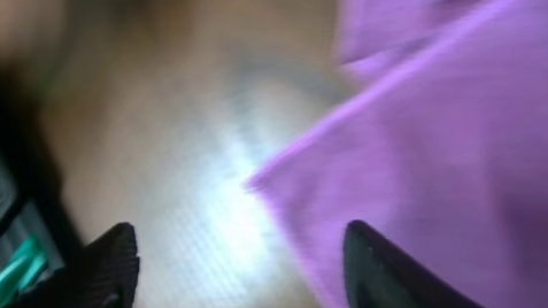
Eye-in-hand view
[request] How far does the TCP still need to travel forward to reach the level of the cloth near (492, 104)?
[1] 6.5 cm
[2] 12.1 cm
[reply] [1] 6.5 cm
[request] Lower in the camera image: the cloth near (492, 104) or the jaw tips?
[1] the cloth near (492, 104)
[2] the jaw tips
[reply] [2] the jaw tips
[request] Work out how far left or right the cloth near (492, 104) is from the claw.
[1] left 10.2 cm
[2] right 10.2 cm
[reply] [2] right 10.2 cm
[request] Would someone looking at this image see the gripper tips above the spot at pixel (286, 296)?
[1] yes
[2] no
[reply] [1] yes
